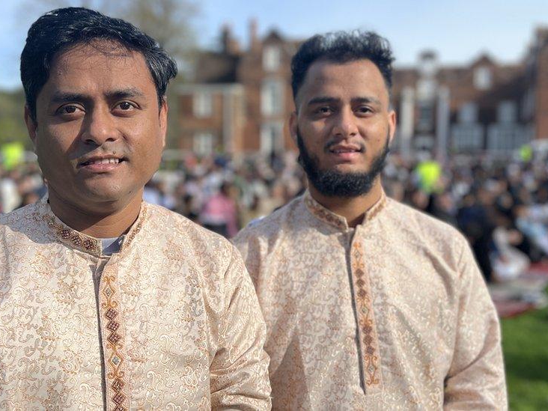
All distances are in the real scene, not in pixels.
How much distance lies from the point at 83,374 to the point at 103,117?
68 cm

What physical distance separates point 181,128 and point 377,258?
37.9 m

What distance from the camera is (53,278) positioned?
1751mm

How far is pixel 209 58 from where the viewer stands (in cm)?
4067

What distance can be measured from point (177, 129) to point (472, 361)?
116 ft

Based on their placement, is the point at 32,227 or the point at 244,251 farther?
the point at 244,251

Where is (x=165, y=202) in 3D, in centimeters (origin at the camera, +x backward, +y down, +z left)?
(-1073, -5, 181)

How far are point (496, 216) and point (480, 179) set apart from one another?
7.20 metres

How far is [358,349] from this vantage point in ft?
7.08

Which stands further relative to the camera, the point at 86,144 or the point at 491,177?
the point at 491,177

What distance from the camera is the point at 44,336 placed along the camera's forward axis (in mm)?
1674

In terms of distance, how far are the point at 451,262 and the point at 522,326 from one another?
513 centimetres

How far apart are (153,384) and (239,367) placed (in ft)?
0.85

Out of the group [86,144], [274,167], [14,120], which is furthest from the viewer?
[14,120]

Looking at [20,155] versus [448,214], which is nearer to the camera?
[448,214]

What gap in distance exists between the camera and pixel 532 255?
34.0ft

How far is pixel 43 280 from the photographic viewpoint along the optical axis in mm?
1739

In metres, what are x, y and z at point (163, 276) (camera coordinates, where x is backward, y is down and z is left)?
(-1.84, 0.20, 0.32)

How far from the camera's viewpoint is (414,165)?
74.5 feet

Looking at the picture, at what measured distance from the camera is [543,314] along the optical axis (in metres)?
7.36

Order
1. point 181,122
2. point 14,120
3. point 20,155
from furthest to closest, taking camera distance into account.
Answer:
point 14,120
point 181,122
point 20,155

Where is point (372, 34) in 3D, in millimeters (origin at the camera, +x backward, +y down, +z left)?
(-2490, -666, -382)

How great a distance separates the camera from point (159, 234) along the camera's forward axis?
192cm
